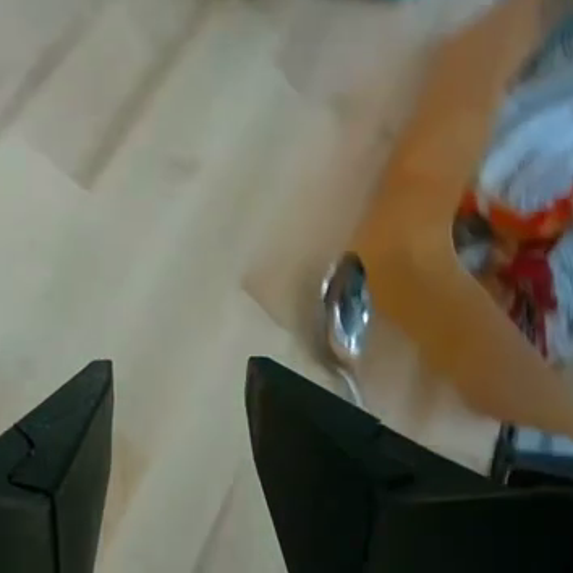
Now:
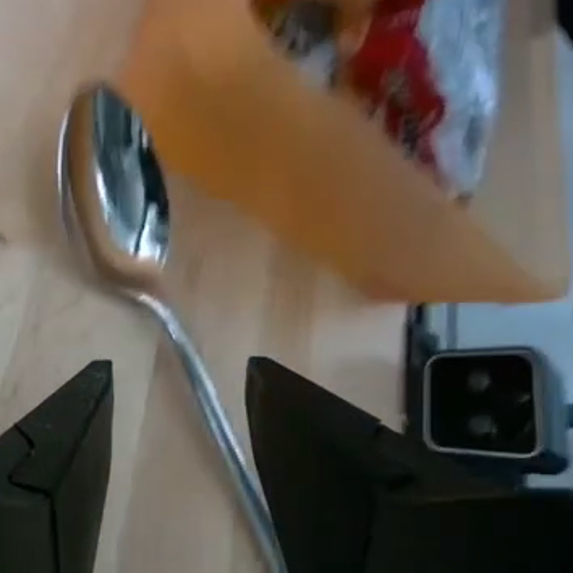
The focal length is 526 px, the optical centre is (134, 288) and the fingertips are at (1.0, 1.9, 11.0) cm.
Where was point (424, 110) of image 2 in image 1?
[542, 307]
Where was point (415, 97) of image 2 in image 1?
[537, 300]
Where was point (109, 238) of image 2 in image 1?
[335, 336]
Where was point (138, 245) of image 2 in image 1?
[349, 343]
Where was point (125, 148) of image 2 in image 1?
[356, 292]
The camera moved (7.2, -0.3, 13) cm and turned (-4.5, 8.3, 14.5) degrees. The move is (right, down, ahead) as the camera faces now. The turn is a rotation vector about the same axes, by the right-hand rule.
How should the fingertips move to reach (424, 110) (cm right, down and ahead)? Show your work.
Same point in image 1: (542, 307)
Lens distortion: small
Corrected for the turn = (542, 307) rotated by (4.5, -8.3, -14.5) degrees = (422, 181)
Parallax in y = 181 − 110 = 71 px
Pixels from centre = 181 − 288 = -107 px
Depth = (focal length × move down − pixels from centre × move ahead) ÷ parallax = (526 × (-0.3) − (-107) × 13) ÷ 71 = (-157.8 − (-1391)) ÷ 71 = 1233.2 ÷ 71 = 17.4 cm
Right of the camera ≈ 9.8 cm
Down from the camera ≈ -5.9 cm
Offset = (right, down, depth) − fingertips = (9.8, -5.9, 17.4) − (1.0, 1.9, 11.0) = (8.8, -7.8, 6.4) cm
Between the fingers? no
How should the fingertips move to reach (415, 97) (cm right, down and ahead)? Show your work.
Same point in image 1: (537, 300)
Lens distortion: small
Corrected for the turn = (537, 300) rotated by (4.5, -8.3, -14.5) degrees = (417, 176)
Parallax in y = 176 − 97 = 79 px
Pixels from centre = 176 − 288 = -112 px
Depth = (focal length × move down − pixels from centre × move ahead) ÷ parallax = (526 × (-0.3) − (-112) × 13) ÷ 79 = (-157.8 − (-1456)) ÷ 79 = 1298.2 ÷ 79 = 16.4 cm
Right of the camera = (x − centre x) × depth ÷ focal length = (415 − 134) × 16.4 ÷ 526 = 8.8 cm
Down from the camera = (y − centre y) × depth ÷ focal length = (97 − 288) × 16.4 ÷ 526 = -6.0 cm
Offset = (right, down, depth) − fingertips = (8.8, -6.0, 16.4) − (1.0, 1.9, 11.0) = (7.8, -7.9, 5.4) cm
Between the fingers? no
